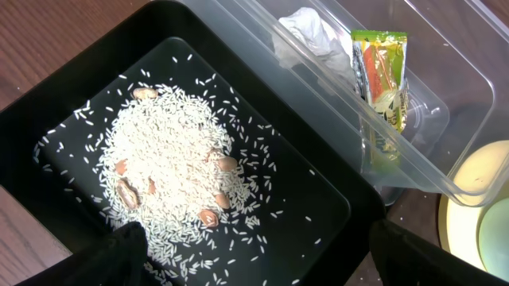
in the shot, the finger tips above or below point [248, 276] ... above
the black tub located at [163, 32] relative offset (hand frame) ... 8.6 cm to the left / 6.0 cm up / 18.9 cm forward
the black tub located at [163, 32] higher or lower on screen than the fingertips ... higher
